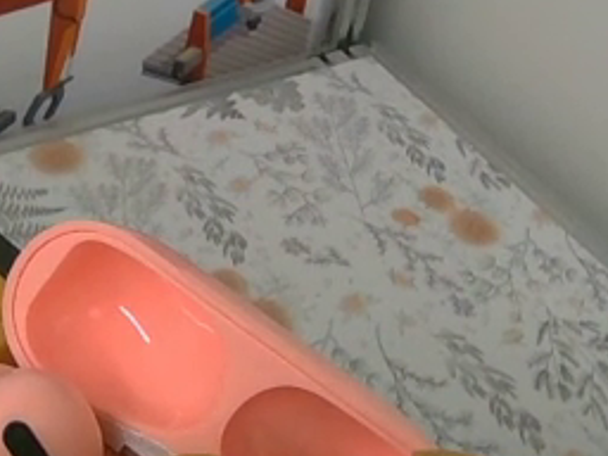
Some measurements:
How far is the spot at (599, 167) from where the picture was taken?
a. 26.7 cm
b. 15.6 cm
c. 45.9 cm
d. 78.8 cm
d

